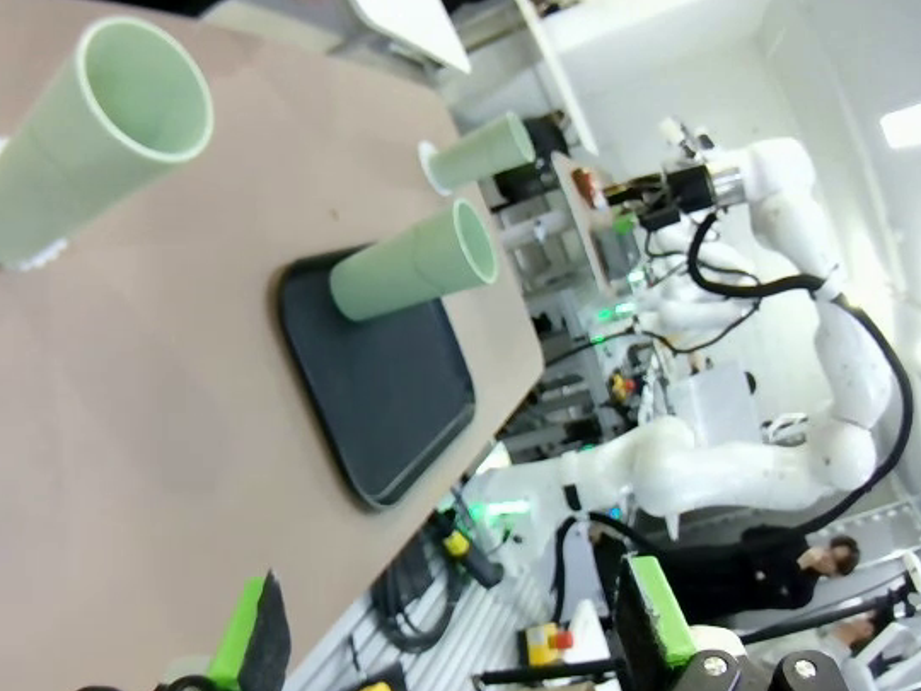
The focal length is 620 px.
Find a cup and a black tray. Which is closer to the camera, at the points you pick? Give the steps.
Cup: at (444, 255), depth ≈ 56.3 cm
Black tray: at (386, 379), depth ≈ 69.4 cm
Compare the depths: 56.3 < 69.4
Answer: cup
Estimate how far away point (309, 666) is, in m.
0.659
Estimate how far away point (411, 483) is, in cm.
65.5
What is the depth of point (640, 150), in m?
4.500
